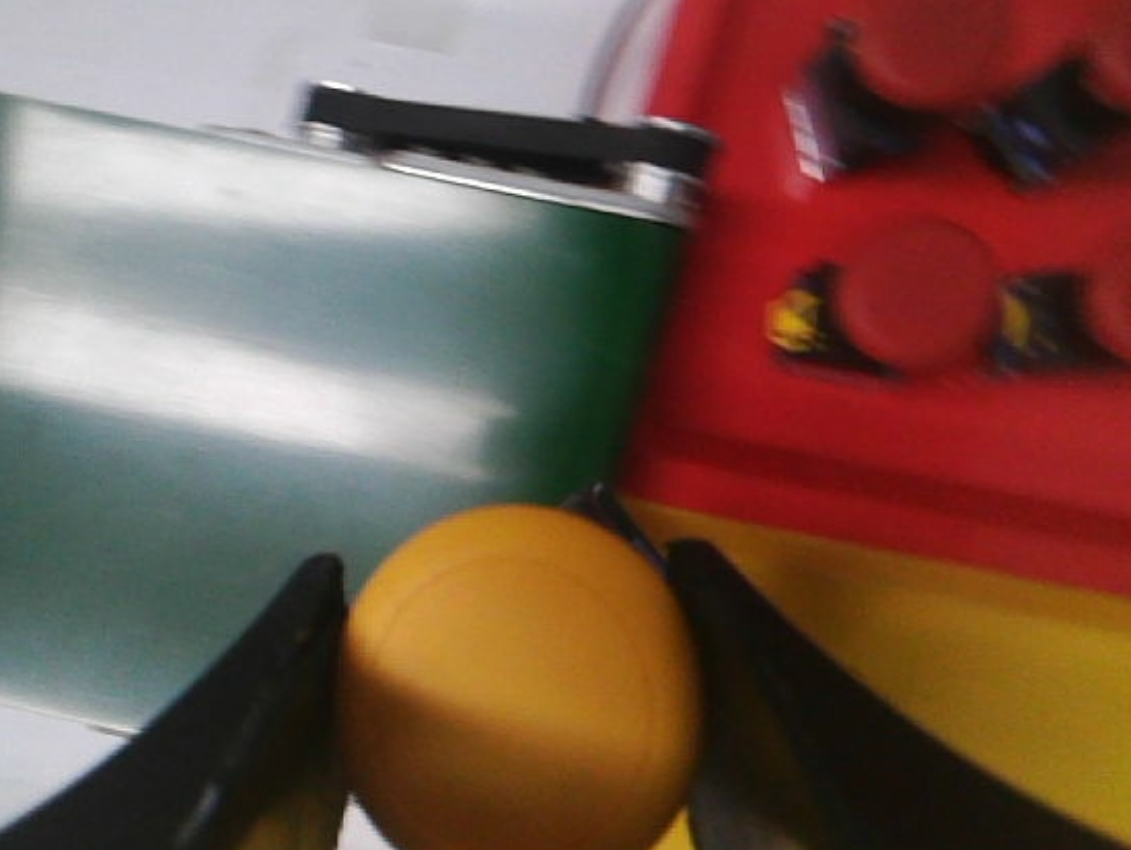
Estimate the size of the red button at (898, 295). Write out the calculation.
Physical size ~ 3.6 cm
Edges: (835, 295), (996, 295)
Size in pixels = 996 - 835 = 161 px
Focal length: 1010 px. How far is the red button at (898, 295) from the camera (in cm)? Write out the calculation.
Distance = focal length * physical size / size in pixels = 1010 * 3.6 / 161 = 22.6 cm
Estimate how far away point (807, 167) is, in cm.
32.3
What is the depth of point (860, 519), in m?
0.284
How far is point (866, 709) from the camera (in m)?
0.079
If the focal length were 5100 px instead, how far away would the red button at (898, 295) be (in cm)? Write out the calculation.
Distance = focal length * physical size / size in pixels = 5100 * 3.6 / 161 = 114.0 cm
